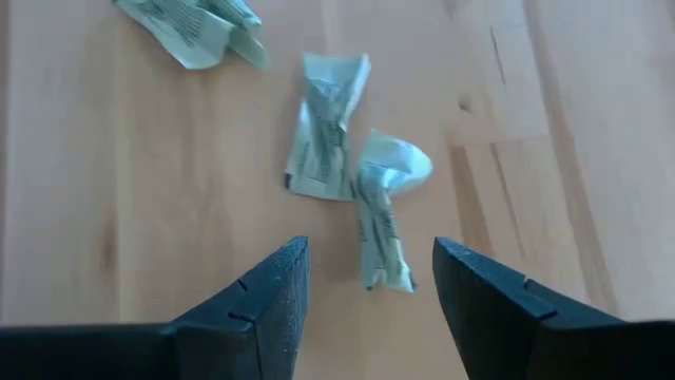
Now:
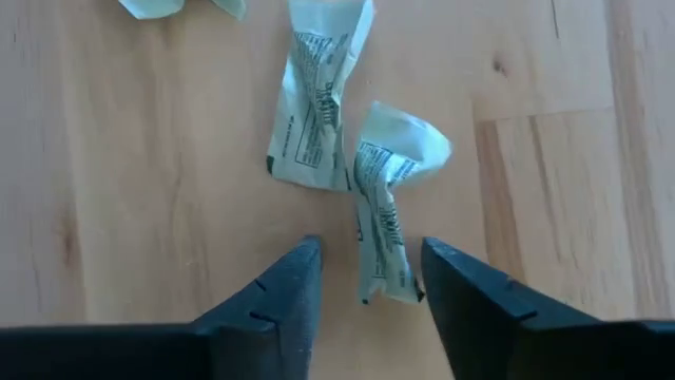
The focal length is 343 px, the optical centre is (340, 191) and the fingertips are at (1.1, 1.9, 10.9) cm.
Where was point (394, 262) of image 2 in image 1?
[392, 255]
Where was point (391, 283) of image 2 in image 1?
[390, 273]
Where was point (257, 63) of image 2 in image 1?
[278, 104]
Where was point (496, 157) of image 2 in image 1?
[467, 174]
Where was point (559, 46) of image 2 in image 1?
[506, 91]
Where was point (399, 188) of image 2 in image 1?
[394, 193]
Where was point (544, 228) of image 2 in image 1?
[509, 229]
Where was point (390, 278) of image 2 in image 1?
[389, 268]
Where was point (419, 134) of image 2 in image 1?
[406, 152]
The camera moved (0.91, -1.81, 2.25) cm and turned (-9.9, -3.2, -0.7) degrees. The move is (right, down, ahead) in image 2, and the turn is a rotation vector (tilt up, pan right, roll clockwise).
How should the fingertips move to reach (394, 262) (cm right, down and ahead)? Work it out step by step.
Same point in image 1: (392, 255)
Lens distortion: small
Without the rotation = (392, 255) rotated by (9.9, 3.2, 0.7) degrees = (410, 196)
Parallax in y = 196 - 262 = -66 px
Pixels from centre = 196 - 191 = 5 px
Depth = (focal length * move down - pixels from centre * move ahead) / parallax = (343 * (-1.81) - 5 * 2.25) / (-66) = (-620.83 - 11.25) / (-66) = -632.08 / (-66) = 9.6 cm
Right of the camera = (x - centre x) * depth / focal length = (394 - 340) * 9.6 / 343 = 1.5 cm
Down from the camera = (y - centre y) * depth / focal length = (262 - 191) * 9.6 / 343 = 2.0 cm
Offset = (right, down, depth) - fingertips = (1.5, 2.0, 9.6) - (1.1, 1.9, 10.9) = (0.4, 0.1, -1.3) cm
Between the fingers? yes
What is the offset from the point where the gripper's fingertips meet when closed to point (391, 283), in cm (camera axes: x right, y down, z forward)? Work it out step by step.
Same point in image 1: (390, 273)
Lens distortion: small
Without the rotation = (390, 273) rotated by (9.9, 3.2, 0.7) degrees = (408, 213)
Parallax in y = 213 - 283 = -70 px
Pixels from centre = 213 - 191 = 22 px
Depth = (focal length * move down - pixels from centre * move ahead) / parallax = (343 * (-1.81) - 22 * 2.25) / (-70) = (-620.83 - 49.5) / (-70) = -670.33 / (-70) = 9.6 cm
Right of the camera = (x - centre x) * depth / focal length = (391 - 340) * 9.6 / 343 = 1.4 cm
Down from the camera = (y - centre y) * depth / focal length = (283 - 191) * 9.6 / 343 = 2.6 cm
Offset = (right, down, depth) - fingertips = (1.4, 2.6, 9.6) - (1.1, 1.9, 10.9) = (0.3, 0.7, -1.3) cm
Between the fingers? yes
